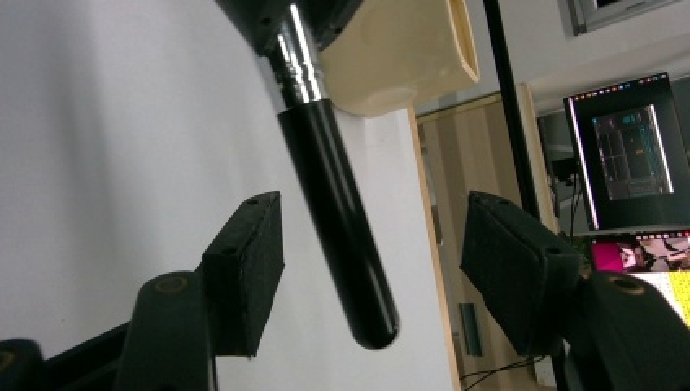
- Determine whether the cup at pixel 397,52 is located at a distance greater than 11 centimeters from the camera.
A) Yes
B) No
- A
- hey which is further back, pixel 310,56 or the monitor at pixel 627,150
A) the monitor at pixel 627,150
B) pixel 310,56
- A
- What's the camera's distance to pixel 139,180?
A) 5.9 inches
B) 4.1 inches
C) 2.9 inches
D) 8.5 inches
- A
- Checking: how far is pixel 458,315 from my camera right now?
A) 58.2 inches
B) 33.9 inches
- A
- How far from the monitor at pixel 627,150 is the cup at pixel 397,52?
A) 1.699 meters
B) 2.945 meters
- A
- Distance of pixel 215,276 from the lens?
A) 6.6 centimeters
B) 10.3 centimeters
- A
